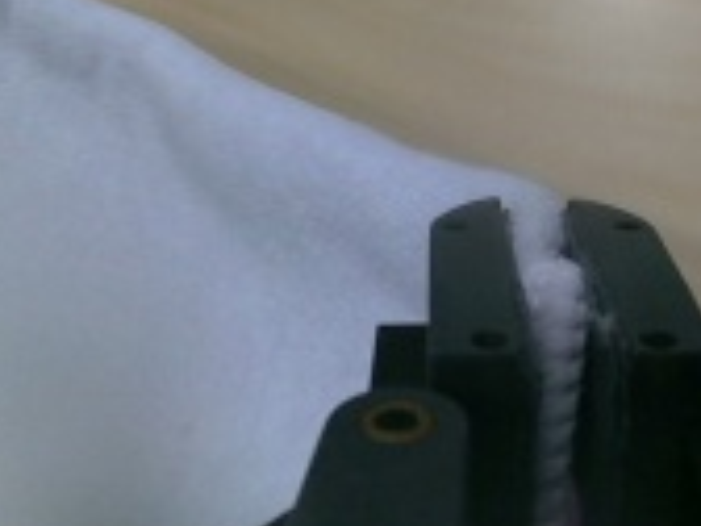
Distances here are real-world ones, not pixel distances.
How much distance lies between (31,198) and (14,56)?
39 mm

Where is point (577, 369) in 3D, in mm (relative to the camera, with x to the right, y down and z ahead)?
(22, 10, 87)

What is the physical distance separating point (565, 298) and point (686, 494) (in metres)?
0.023

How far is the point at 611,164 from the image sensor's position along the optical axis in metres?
0.271

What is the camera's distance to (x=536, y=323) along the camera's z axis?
0.088 m

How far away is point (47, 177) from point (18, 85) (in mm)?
28

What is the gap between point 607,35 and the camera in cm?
30.9

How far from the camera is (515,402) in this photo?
0.251 feet

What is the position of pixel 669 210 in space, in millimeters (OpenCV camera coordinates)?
(92, -15, 252)

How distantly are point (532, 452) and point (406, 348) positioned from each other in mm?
16

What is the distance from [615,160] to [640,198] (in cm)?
1.8

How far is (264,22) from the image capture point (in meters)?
0.391

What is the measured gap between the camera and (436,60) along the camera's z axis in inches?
13.14

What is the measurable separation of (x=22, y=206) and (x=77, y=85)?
0.106 ft

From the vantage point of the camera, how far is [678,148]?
0.871 feet

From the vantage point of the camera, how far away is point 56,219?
222 millimetres

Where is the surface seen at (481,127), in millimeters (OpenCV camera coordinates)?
(45, -46, 302)

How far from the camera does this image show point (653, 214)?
25.4cm
